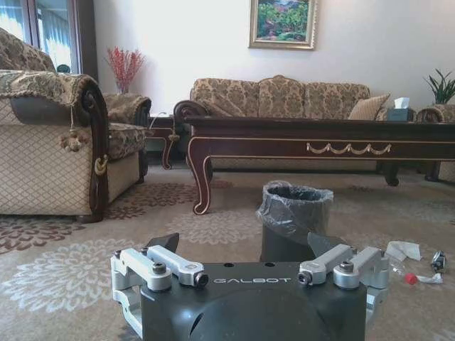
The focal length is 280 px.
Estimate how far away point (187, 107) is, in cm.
251.5
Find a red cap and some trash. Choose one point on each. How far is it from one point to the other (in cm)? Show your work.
Red cap: at (411, 280), depth: about 82.8 cm
Trash: at (399, 249), depth: about 102.4 cm
Gap across the image: about 9.4 cm
Depth gap = 102.4 - 82.8 = 19.6 cm
Straight-line distance = sqrt(gap across the image^2 + depth gap^2) = sqrt(9.4^2 + 19.6^2) = 21.7 cm
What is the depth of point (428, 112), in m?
2.406
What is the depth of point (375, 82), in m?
3.412
